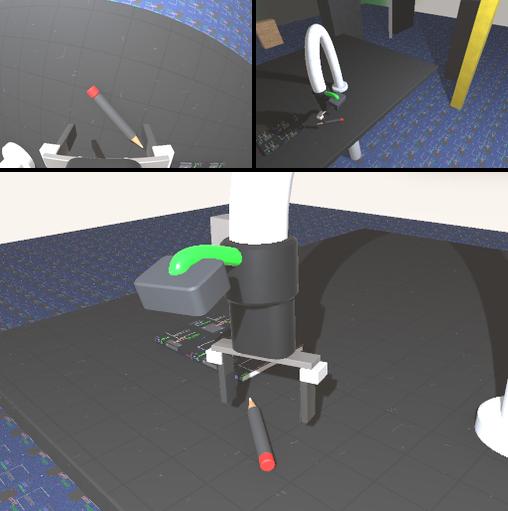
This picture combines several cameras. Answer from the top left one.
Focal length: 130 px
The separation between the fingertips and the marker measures 1 in.
